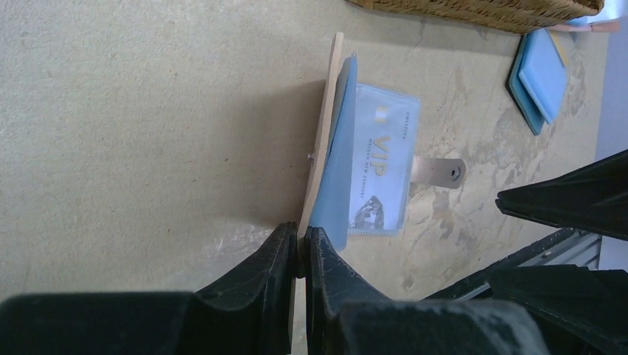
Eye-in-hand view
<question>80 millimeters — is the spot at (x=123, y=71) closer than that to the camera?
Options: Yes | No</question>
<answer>No</answer>
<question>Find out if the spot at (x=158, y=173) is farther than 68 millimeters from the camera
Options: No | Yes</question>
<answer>Yes</answer>
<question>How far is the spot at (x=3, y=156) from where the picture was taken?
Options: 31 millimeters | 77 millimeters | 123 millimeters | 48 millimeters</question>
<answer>123 millimeters</answer>
